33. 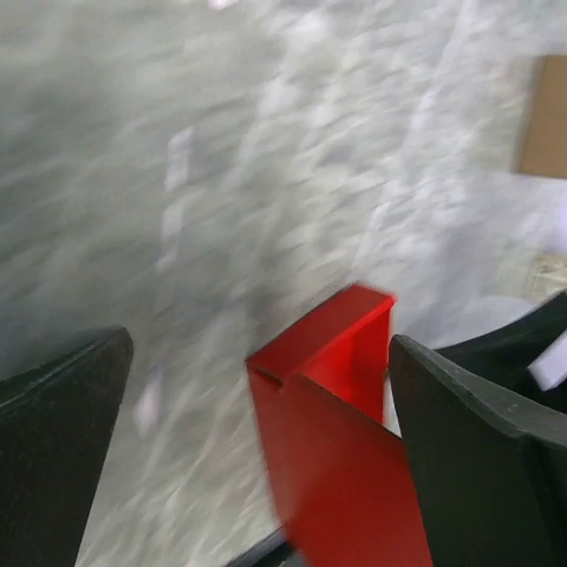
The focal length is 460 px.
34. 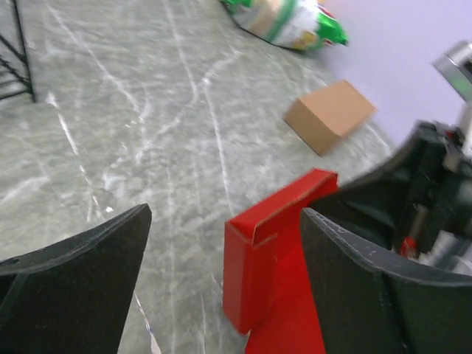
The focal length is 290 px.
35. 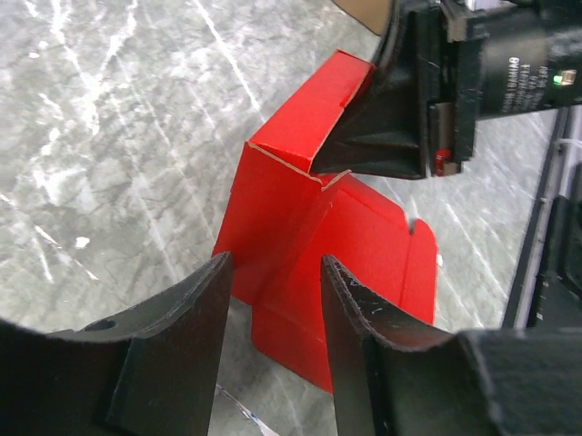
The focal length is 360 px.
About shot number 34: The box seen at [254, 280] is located 6.2 cm from the end effector's fingertips.
